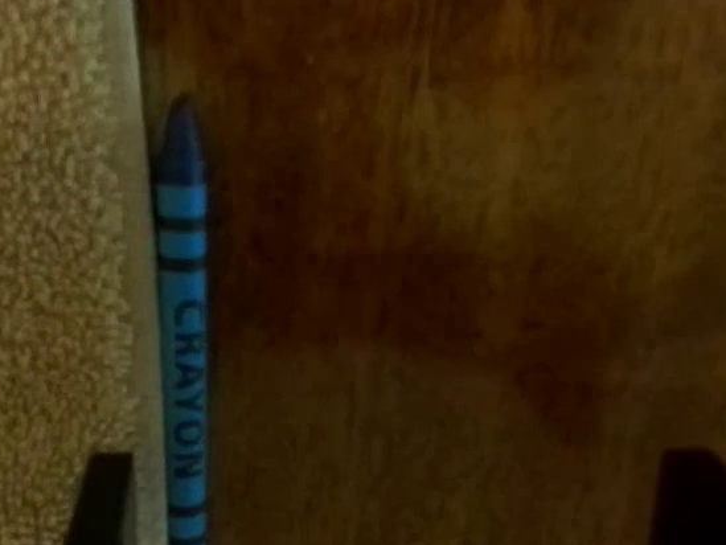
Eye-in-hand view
Prompt: Distance of the blue crayon @ (185, 364) from the lens (inches)? Leave out the unit.
Response: 6.5

Prompt: How far away from the viewer does the surface at (238, 254) sit (inches)? Leave out the unit.
Response: 6.4

Prompt: Let me know the depth of the surface at (232, 502). Report lengths in inches. Leave out the unit.
Response: 6.9

